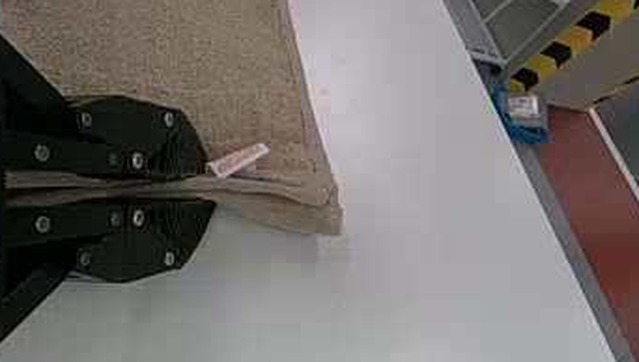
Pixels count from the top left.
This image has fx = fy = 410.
What distance separates point <630, 99> from the camera? Give it in cm. Number only.
Answer: 311
Tell me the distance between point <398, 174> and point <525, 34>. Give it in cm. Number only.
Answer: 212
Estimate the distance from the camera to point <542, 155>. Give it in cm. Number only.
Answer: 207
Point <596, 239> — depth? Give it in cm. Number only.
Answer: 195
Estimate the depth separation of point <468, 0> relative to point <70, 348>. Give it in cm. Number only.
Answer: 207
